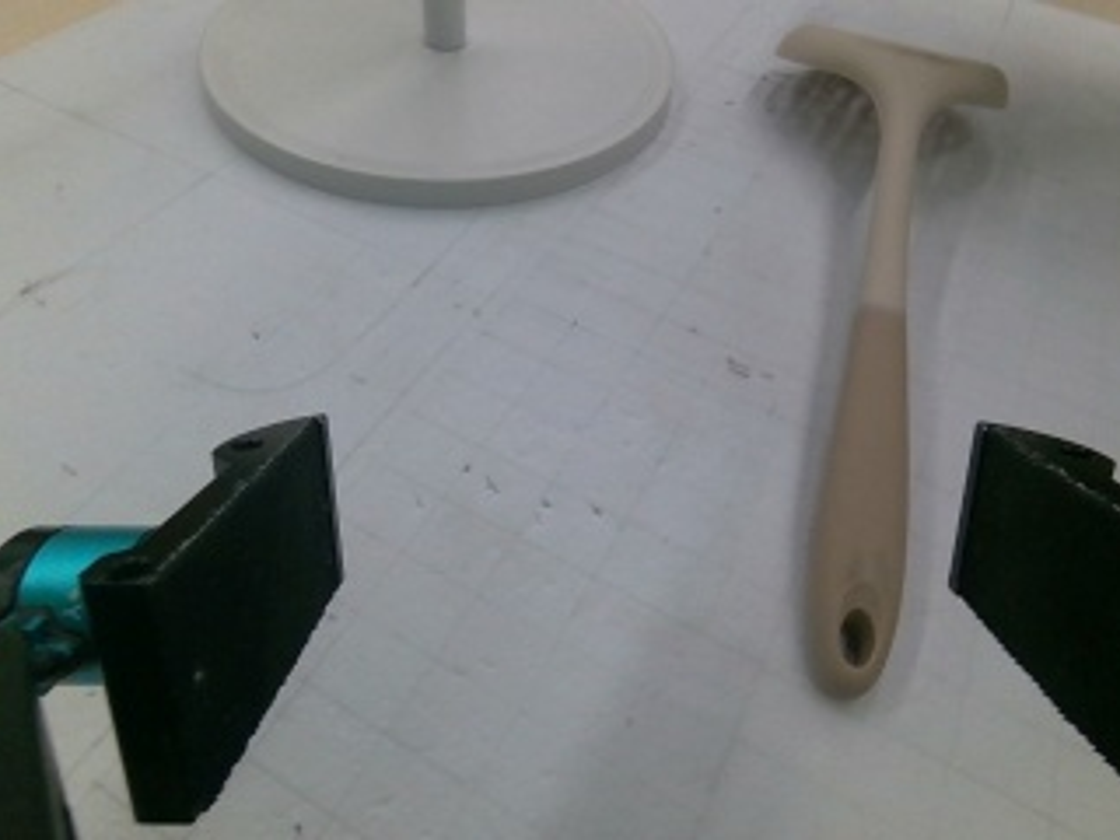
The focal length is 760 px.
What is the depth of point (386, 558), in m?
0.203
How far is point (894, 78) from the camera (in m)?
0.312
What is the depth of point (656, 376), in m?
0.248
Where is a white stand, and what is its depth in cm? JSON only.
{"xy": [432, 120], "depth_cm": 30.6}
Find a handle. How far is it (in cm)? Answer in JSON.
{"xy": [855, 575], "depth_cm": 19.3}
